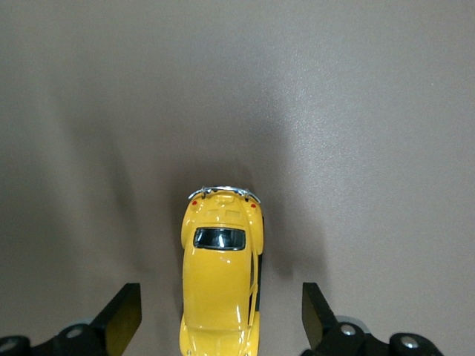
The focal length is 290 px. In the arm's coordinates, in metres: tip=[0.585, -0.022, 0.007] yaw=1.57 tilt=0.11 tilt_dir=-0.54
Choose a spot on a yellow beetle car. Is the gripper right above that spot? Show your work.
Yellow beetle car: pixel (223, 220)
Going straight down, the gripper lands at: (221, 289)
Gap right in the picture ≈ 0.004 m
Gap up in the picture ≈ 0.046 m
Picture right, in the arm's axes = (cos(yaw), sin(yaw)) = (cos(1.57), sin(1.57)) = (0.001, 1.000)
Picture up, in the arm's axes = (-sin(yaw), cos(yaw)) = (-1.000, 0.001)
Move = gap right × picture right + gap up × picture up = 0.004 × (0.001, 1.000) + 0.046 × (-1.000, 0.001) = (-0.046, 0.004) m
Goal = tip + move = (0.585, -0.022) + (-0.046, 0.004) = (0.539, -0.018) m
Length of the move = √((-0.046)² + 0.004²) = 0.046 m
Lined up (within 0.02 m)? 0.046 ≥ 0.02, so no
